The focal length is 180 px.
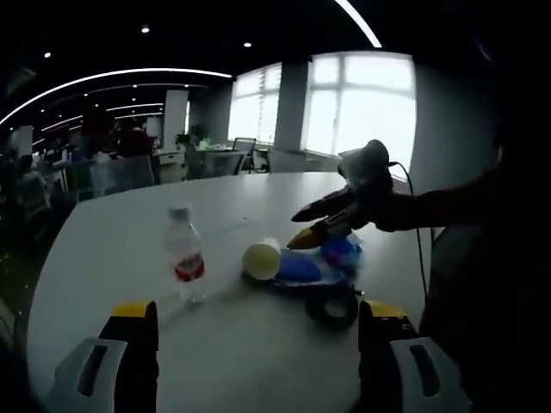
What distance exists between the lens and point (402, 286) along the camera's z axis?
1.056 ft

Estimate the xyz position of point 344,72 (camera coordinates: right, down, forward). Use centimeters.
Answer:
(106.2, -199.8, 174.3)

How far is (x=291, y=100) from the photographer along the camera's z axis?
2542 mm

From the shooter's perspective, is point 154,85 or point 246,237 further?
point 154,85

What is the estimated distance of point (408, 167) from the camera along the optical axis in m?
1.51

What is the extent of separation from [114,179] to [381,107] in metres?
2.63

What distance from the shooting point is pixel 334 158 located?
227.2 cm

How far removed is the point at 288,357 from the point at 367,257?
33.6 cm

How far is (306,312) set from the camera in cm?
28.4

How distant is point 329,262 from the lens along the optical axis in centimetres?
40.2

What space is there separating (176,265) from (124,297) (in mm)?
174

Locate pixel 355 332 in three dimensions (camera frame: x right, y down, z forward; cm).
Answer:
(15.1, 19.6, 23.9)

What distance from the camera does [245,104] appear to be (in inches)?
140.09

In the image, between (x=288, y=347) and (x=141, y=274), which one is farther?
(x=141, y=274)

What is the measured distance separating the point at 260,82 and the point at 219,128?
192.5cm

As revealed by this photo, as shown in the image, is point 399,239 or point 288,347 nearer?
point 288,347

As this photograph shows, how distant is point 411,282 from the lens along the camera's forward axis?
330 millimetres
